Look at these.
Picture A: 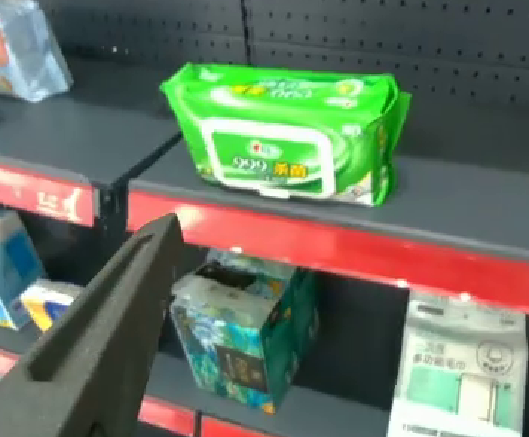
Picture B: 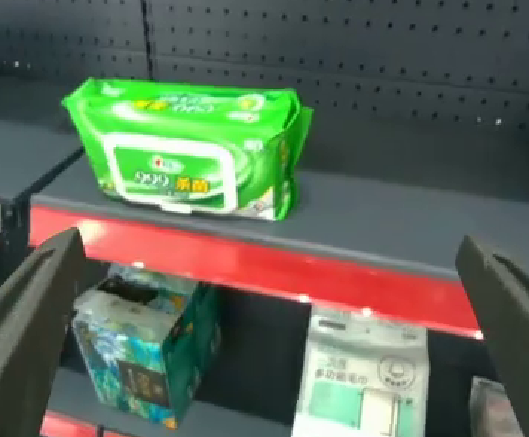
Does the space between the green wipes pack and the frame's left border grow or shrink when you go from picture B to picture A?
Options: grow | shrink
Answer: grow
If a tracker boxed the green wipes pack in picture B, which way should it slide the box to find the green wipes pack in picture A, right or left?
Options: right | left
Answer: right
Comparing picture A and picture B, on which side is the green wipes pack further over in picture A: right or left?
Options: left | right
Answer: right
